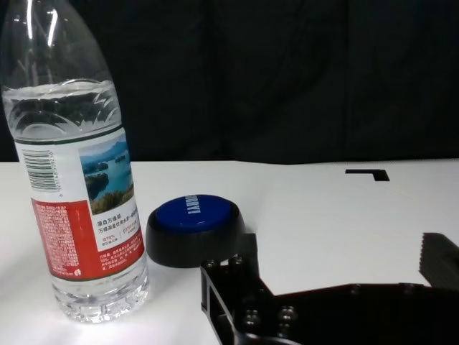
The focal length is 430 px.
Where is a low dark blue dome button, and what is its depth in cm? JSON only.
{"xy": [193, 229], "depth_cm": 34.1}
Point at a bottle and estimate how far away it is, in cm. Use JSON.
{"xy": [59, 98], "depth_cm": 23.5}
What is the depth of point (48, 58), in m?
0.234
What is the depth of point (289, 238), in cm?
38.0
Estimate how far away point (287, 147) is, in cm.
57.5
